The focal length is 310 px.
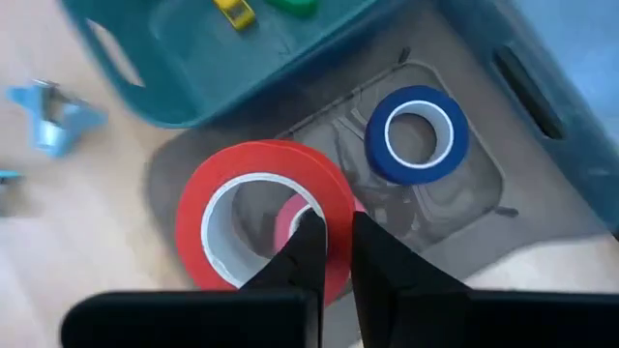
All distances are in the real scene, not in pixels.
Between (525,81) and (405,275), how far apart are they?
14.5 cm

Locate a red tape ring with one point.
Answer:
(222,209)

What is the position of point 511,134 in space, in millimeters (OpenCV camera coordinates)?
(136, -25, 210)

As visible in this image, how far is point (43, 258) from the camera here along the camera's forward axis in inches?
9.56

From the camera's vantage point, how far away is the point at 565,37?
0.214 metres

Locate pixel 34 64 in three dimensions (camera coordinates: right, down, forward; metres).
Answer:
(-0.222, -0.088, 0.252)

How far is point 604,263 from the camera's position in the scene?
20.6 centimetres

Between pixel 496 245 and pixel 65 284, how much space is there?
31.9 cm

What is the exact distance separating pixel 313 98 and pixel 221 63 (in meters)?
0.074

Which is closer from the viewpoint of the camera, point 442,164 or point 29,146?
point 442,164

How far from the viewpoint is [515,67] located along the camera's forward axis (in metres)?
0.160

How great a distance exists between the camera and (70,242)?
0.792ft

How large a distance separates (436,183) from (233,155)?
15.8 cm

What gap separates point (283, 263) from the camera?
0.225 ft

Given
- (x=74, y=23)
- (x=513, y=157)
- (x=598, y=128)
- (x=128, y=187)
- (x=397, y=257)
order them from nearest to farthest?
(x=397, y=257), (x=598, y=128), (x=74, y=23), (x=513, y=157), (x=128, y=187)

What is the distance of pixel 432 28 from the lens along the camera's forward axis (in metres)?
0.213

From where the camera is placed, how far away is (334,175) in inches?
4.14

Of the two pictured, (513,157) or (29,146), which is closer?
(513,157)

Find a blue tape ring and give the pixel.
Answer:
[416,134]
